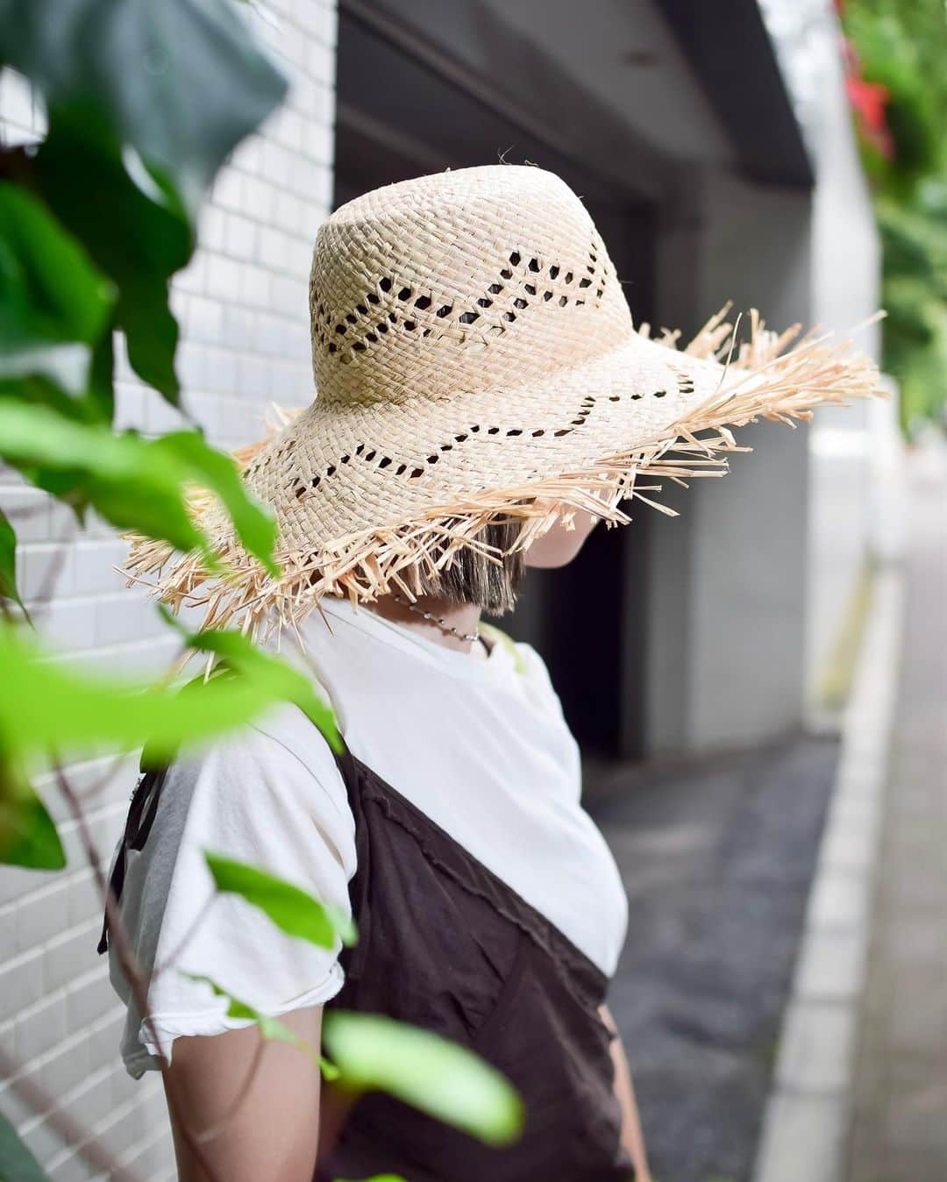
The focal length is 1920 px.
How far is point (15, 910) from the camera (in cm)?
143.0
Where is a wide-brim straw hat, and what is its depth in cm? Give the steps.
Pixel: (477, 395)
Edge pixels: (134, 543), (849, 347)
Span in the image = √((849 − 134)² + (543 − 347)²) = 741 px
Actual span ≈ 45.2 cm
Distance from the camera = focal length × actual span / span in the image = 1920 × 45.2 / 741 = 117.1 cm
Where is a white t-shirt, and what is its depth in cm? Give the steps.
Pixel: (309, 822)
Edge pixels: (110, 950), (564, 720)
Span in the image = √((564 − 110)² + (950 − 720)²) = 509 px
Actual span ≈ 30.8 cm
Distance from the camera = focal length × actual span / span in the image = 1920 × 30.8 / 509 = 116.2 cm
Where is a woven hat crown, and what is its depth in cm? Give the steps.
Pixel: (459, 288)
Edge pixels: (312, 316), (608, 257)
Span in the image = √((608 − 312)² + (316 − 257)²) = 302 px
Actual span ≈ 18.4 cm
Distance from the camera = focal length × actual span / span in the image = 1920 × 18.4 / 302 = 117.0 cm
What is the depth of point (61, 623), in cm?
149.6
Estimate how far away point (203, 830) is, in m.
1.066
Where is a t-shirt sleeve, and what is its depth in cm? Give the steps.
Pixel: (210, 927)
Edge pixels: (138, 1072), (298, 710)
Span in the image = √((298 − 138)² + (1072 − 710)²) = 396 px
Actual span ≈ 22.0 cm
Distance from the camera = focal length × actual span / span in the image = 1920 × 22.0 / 396 = 106.7 cm
